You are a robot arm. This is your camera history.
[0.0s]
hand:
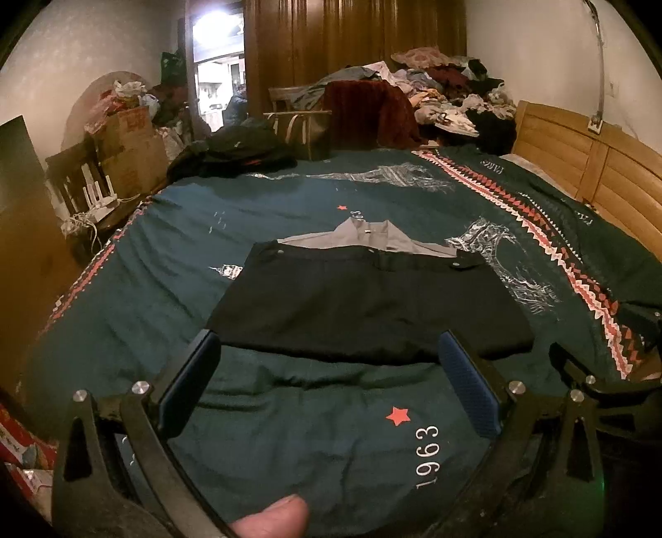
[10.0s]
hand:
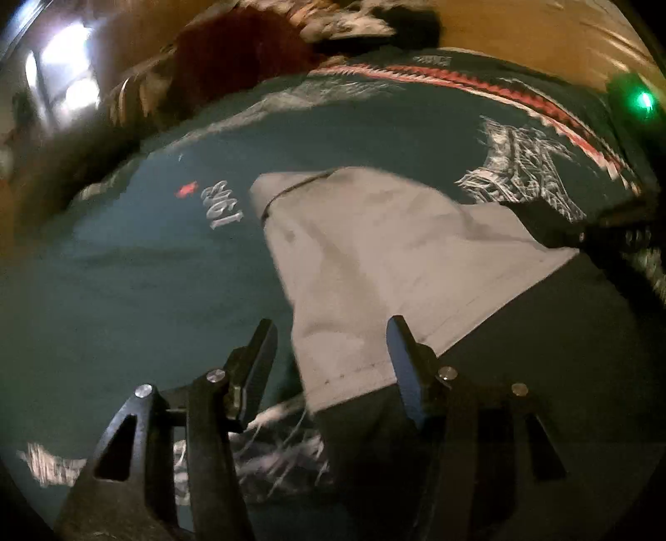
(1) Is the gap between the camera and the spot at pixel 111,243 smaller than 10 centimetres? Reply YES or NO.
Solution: NO.
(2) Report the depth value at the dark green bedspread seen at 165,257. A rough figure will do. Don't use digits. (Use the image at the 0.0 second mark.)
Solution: Forty-nine centimetres.
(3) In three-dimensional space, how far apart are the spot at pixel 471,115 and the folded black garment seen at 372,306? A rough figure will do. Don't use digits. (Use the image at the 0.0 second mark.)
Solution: One hundred fifty-two centimetres.
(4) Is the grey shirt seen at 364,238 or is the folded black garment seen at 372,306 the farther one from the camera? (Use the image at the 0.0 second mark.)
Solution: The grey shirt.
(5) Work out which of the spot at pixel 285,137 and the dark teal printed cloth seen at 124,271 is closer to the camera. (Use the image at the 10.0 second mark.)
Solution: The dark teal printed cloth seen at 124,271.
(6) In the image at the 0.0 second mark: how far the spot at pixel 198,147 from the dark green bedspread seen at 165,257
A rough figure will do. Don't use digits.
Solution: Sixty-nine centimetres.
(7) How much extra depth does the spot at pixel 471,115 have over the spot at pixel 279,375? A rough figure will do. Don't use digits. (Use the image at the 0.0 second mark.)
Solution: Ninety centimetres.
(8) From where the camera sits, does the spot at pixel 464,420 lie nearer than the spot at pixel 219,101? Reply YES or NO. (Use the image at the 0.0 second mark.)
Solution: YES.
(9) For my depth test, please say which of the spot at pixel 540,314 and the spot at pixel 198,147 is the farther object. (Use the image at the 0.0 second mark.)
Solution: The spot at pixel 198,147.
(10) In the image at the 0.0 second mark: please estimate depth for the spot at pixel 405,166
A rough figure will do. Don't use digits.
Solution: One hundred four centimetres.
